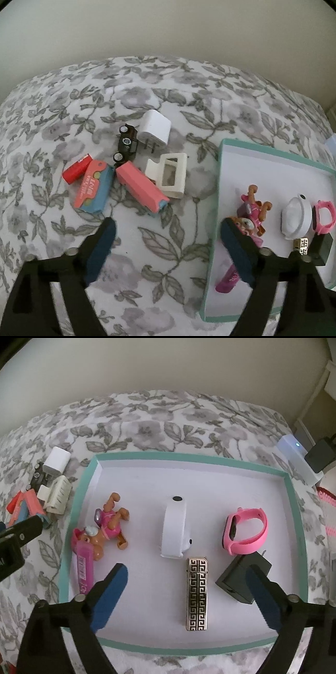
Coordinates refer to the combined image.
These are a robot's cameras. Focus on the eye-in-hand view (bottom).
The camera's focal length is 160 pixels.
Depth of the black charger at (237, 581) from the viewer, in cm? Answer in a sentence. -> Seen from the camera, the black charger at (237, 581) lies at a depth of 12.9 cm.
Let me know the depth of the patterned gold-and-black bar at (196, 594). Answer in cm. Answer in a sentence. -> The image puts the patterned gold-and-black bar at (196, 594) at a depth of 13.8 cm.
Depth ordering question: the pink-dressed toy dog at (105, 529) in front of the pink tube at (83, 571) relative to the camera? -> no
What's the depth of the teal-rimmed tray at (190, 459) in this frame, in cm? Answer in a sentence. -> The teal-rimmed tray at (190, 459) has a depth from the camera of 20.6 cm.
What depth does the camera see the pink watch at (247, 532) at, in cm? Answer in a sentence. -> The estimated depth of the pink watch at (247, 532) from the camera is 18.0 cm.
